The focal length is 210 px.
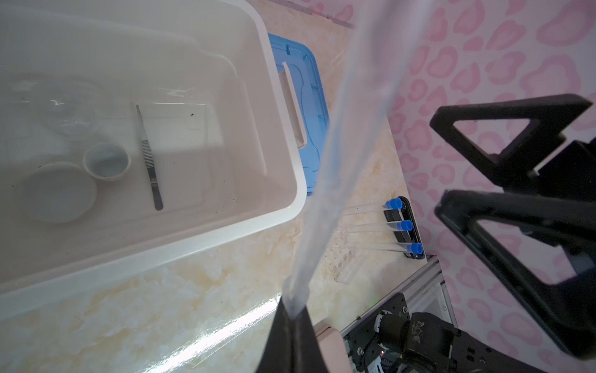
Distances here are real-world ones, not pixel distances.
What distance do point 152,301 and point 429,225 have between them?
730mm

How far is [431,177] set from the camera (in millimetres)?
633

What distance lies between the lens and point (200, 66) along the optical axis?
280 millimetres

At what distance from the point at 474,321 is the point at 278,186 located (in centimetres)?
73.8

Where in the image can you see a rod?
(338, 145)

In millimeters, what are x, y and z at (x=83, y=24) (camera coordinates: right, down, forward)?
(-194, -141, 195)

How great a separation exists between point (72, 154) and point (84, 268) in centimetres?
21.2

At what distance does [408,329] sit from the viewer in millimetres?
392

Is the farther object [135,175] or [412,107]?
[412,107]

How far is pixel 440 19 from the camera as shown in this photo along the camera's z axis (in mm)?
557

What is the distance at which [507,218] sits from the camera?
84 millimetres

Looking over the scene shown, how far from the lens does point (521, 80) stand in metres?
0.46

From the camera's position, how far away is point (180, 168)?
1.062 ft

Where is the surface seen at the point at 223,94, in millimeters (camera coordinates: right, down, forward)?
(-107, -134, 331)

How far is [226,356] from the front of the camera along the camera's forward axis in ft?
1.02

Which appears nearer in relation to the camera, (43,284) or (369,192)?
(43,284)

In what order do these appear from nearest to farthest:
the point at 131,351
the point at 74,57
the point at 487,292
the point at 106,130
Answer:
the point at 74,57, the point at 131,351, the point at 106,130, the point at 487,292

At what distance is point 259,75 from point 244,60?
0.132 ft
